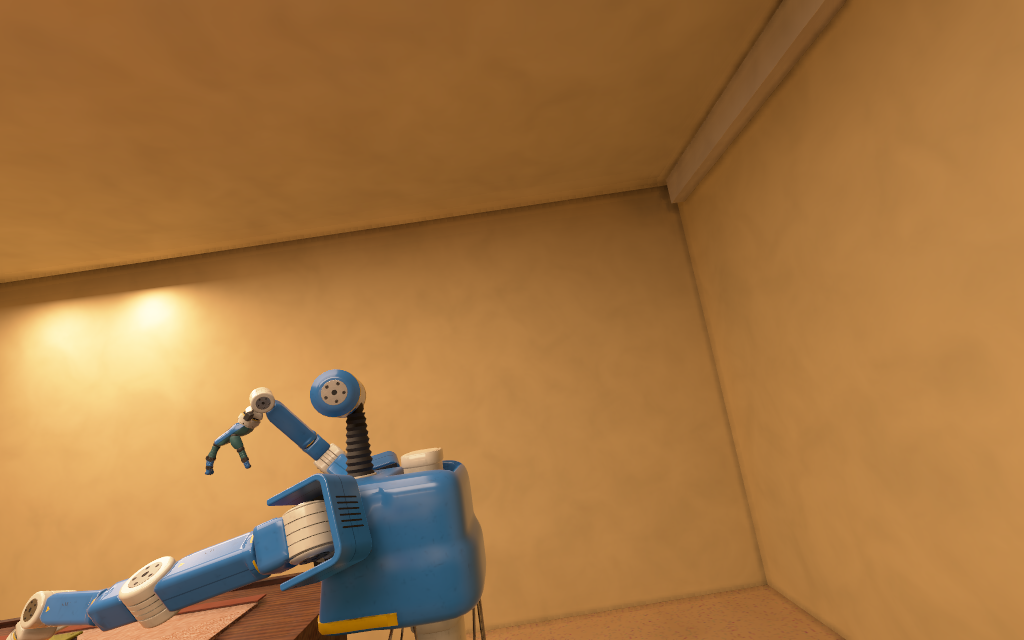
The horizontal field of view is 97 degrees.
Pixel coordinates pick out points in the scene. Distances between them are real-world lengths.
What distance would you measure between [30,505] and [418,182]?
361.3 centimetres

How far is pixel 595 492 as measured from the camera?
10.657ft

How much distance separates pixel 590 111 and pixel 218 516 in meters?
3.67

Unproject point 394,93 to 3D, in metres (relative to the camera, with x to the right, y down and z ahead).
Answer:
(-0.567, -1.093, 2.207)

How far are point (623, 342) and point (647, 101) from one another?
1.65 meters

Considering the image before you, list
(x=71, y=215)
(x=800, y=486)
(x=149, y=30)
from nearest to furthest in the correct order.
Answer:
(x=149, y=30) < (x=800, y=486) < (x=71, y=215)

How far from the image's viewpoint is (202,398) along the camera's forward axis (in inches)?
134.04

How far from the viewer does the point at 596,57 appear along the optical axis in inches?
85.69

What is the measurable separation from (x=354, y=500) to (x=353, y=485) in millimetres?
34

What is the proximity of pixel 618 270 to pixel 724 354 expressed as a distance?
38.46 inches

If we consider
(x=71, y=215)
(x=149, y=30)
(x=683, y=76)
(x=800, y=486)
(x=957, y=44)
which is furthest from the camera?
(x=71, y=215)

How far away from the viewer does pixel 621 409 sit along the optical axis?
11.008 feet

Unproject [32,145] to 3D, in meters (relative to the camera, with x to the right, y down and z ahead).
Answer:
(-2.286, -0.832, 2.181)

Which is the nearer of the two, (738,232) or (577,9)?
(577,9)

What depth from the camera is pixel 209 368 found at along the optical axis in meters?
3.45

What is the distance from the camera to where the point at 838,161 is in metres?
1.95

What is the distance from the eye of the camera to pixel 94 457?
3.33 metres

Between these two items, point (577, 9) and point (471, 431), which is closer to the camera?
point (577, 9)

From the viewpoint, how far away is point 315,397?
107.8 cm

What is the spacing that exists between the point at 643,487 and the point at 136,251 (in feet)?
13.49

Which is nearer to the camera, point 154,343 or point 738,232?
point 738,232

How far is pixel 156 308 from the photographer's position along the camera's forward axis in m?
3.54

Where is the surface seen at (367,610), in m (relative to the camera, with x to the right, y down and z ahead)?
(-0.302, 0.608, 0.957)
